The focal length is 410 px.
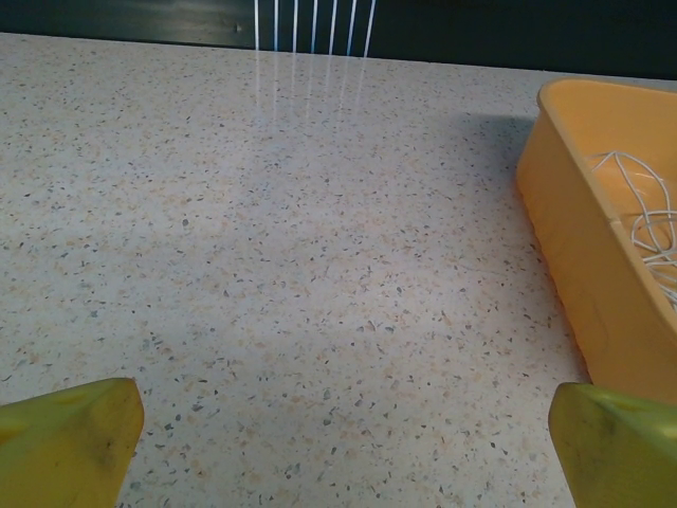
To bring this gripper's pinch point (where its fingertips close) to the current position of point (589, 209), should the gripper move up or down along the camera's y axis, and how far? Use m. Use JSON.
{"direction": "up", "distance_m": 0.055}

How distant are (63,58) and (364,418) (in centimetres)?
38.1

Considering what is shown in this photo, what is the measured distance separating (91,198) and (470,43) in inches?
15.49

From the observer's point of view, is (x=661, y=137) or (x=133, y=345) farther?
(x=661, y=137)

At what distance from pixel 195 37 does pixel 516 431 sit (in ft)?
1.36

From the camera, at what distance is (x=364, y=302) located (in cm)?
21.2

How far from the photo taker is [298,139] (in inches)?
12.03

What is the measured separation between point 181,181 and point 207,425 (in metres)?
0.16

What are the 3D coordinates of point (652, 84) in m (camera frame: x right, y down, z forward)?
(0.362, -0.195, 0.471)

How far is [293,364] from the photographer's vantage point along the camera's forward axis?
0.18m

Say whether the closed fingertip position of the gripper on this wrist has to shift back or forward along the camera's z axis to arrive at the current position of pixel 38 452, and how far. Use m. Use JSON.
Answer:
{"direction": "back", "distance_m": 0.028}

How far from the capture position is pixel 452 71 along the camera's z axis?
0.42 metres

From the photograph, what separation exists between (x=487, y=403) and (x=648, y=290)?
7.9cm

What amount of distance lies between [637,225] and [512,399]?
0.581 ft

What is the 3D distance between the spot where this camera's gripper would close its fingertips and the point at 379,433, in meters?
0.09

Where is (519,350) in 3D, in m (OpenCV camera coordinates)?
(0.090, 0.048, 0.203)

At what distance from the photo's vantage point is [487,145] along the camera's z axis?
1.090ft

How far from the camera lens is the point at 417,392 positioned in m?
0.18

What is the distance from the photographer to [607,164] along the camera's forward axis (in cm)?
31.2

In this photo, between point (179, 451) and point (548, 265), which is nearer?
point (179, 451)

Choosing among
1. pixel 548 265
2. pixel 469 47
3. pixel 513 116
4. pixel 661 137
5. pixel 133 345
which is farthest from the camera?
pixel 469 47

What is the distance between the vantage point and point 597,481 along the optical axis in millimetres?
78

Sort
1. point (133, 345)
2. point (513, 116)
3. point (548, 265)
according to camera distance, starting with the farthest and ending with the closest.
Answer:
point (513, 116) → point (548, 265) → point (133, 345)

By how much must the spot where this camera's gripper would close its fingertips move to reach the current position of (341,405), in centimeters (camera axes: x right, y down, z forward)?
(0.0, 3.0, 8.1)

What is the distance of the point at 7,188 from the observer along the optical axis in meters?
0.24

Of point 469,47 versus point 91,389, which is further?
point 469,47

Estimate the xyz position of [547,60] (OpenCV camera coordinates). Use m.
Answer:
(0.235, -0.216, 0.458)
